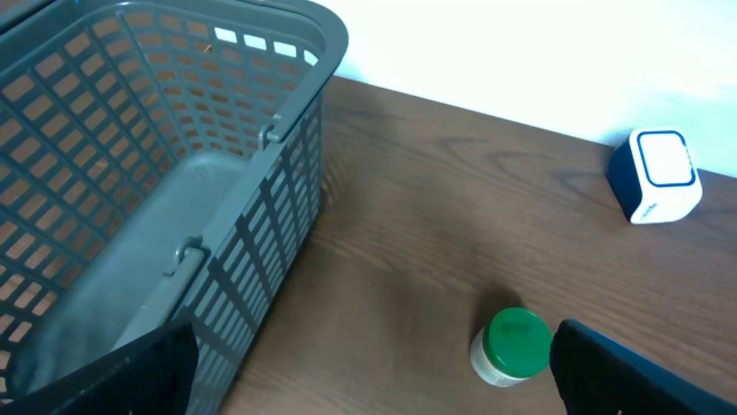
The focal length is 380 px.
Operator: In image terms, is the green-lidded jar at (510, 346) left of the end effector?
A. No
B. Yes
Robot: A. No
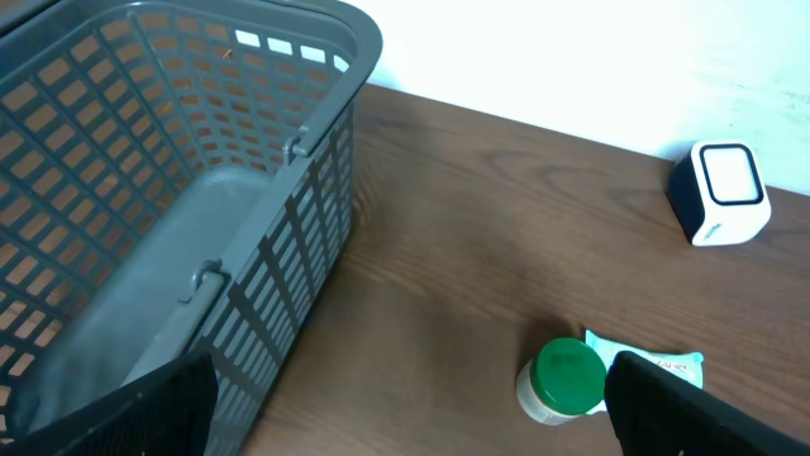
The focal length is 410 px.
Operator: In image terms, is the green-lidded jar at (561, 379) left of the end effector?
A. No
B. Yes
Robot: A. No
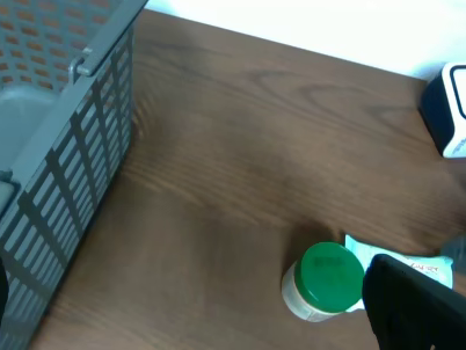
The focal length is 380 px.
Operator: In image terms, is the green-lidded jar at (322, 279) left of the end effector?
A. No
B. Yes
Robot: A. No
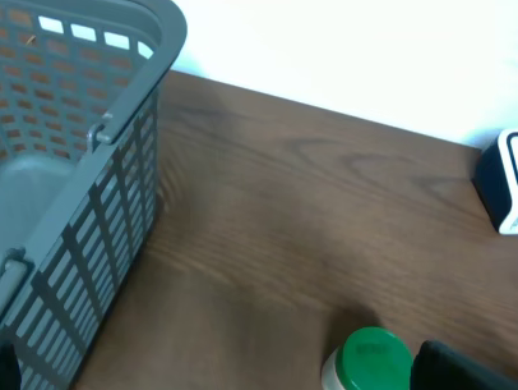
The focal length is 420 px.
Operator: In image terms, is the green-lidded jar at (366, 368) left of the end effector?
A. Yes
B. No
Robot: B. No
